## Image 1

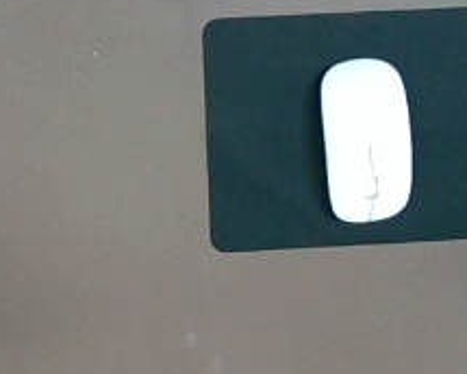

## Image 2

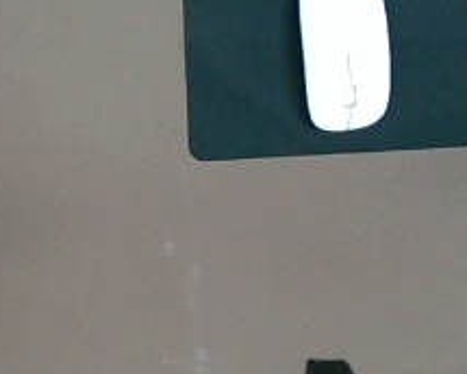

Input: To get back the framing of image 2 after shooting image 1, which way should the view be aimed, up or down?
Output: Down
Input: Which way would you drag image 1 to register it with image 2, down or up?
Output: Up
